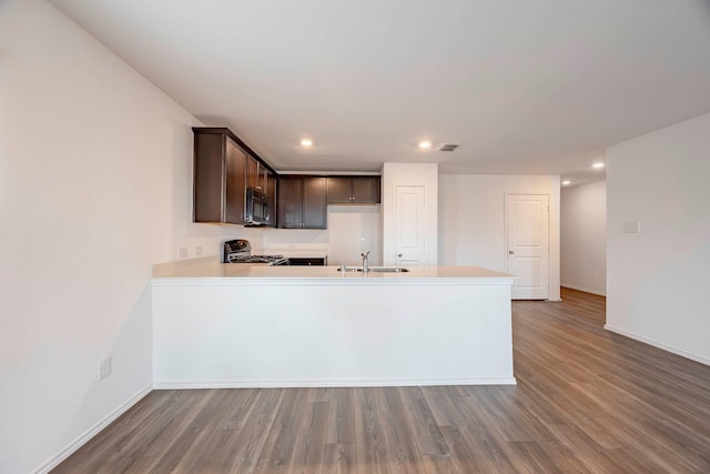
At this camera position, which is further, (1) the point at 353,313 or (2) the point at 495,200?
(2) the point at 495,200

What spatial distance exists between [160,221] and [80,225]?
28.1 inches

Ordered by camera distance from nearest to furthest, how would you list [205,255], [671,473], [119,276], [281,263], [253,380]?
1. [671,473]
2. [119,276]
3. [253,380]
4. [205,255]
5. [281,263]

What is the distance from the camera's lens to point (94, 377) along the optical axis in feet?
5.94

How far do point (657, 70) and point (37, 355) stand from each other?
4155 millimetres

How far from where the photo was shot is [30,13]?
1.43 meters

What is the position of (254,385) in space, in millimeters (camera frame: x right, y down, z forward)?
(-823, 1219, 2387)

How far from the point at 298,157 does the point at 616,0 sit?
3.59 m

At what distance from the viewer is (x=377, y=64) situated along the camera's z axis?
6.51 ft

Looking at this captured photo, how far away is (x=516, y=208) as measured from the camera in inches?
217

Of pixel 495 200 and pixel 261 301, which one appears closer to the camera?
pixel 261 301

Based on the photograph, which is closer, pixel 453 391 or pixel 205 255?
pixel 453 391

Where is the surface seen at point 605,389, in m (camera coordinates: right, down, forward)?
(2.02, 1.23, 2.35)

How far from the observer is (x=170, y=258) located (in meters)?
2.55

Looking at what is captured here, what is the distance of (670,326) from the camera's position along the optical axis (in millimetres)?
3127

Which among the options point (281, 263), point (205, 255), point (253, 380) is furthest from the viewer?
point (281, 263)

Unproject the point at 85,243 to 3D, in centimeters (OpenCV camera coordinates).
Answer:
(-161, 4, 174)

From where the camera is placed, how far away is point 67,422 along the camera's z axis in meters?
1.62

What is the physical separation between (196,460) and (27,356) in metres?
0.99

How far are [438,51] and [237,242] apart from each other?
3260mm

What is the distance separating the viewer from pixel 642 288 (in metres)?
3.41

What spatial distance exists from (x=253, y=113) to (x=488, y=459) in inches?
126

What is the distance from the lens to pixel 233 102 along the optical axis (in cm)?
258
